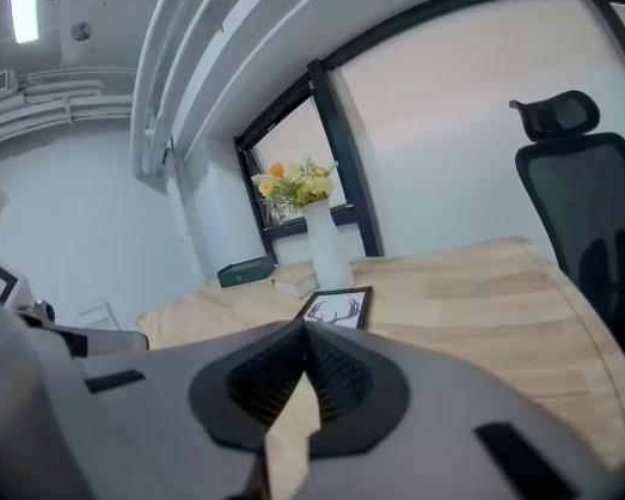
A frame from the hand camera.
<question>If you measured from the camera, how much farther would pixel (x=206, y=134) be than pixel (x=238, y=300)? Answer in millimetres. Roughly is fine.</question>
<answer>527</answer>
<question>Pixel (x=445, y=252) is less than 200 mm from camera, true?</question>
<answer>No.</answer>
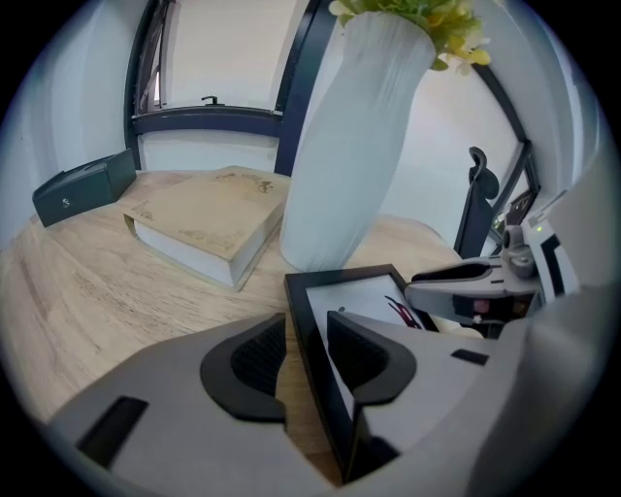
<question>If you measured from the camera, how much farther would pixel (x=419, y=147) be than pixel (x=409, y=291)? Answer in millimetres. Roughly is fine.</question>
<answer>411</answer>
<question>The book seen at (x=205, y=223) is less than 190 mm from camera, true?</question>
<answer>Yes.</answer>
